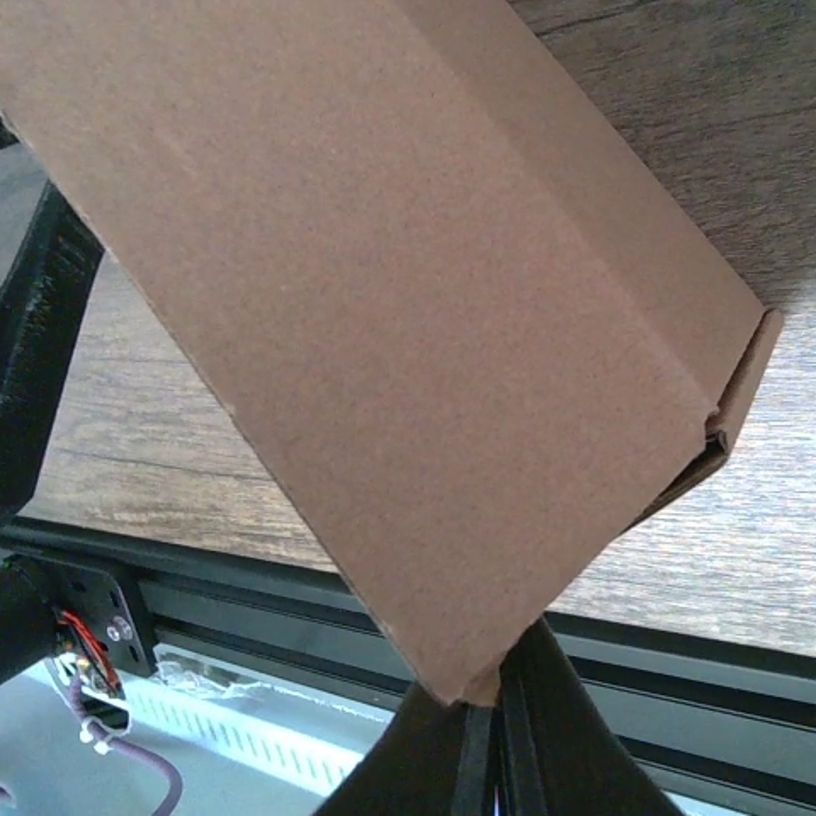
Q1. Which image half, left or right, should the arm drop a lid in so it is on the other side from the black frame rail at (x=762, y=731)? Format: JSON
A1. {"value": "left"}

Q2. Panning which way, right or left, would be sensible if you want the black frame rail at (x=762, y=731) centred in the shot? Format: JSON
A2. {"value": "right"}

